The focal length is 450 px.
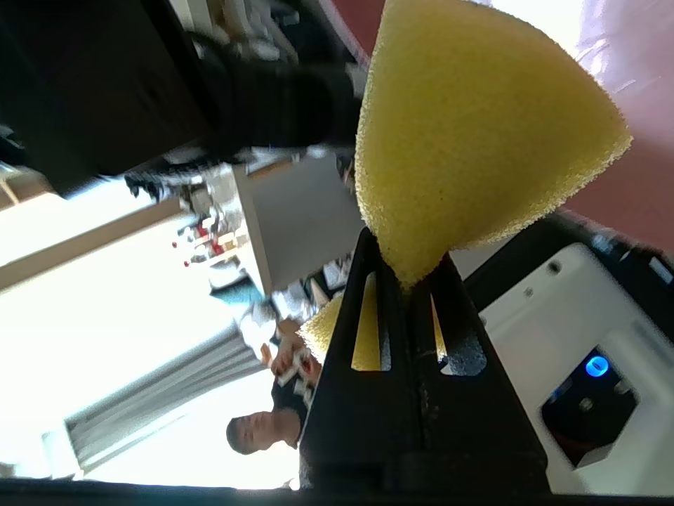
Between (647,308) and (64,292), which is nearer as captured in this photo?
(647,308)

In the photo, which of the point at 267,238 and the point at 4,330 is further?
the point at 4,330

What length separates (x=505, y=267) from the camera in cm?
41.5

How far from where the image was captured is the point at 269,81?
1.118 feet

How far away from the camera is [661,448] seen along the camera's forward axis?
252 millimetres

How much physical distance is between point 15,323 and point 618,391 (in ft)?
13.046

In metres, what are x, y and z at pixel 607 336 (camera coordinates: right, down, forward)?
(0.195, 0.060, 0.313)

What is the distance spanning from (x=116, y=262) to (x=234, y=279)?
88.5 cm

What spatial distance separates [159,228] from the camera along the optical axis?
352.9 centimetres

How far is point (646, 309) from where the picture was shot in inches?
13.44

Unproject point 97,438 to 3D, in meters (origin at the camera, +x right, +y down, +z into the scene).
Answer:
(-2.207, 1.715, 4.211)

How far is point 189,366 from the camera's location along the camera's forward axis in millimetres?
4496

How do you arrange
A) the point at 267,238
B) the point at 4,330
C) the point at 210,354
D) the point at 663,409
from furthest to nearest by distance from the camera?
the point at 210,354
the point at 4,330
the point at 267,238
the point at 663,409

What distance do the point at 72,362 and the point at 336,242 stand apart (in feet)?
10.258

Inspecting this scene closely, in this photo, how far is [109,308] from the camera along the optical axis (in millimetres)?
3686

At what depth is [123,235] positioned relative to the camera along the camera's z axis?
345.9 centimetres

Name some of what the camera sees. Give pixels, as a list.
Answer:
- sponge (472,133)
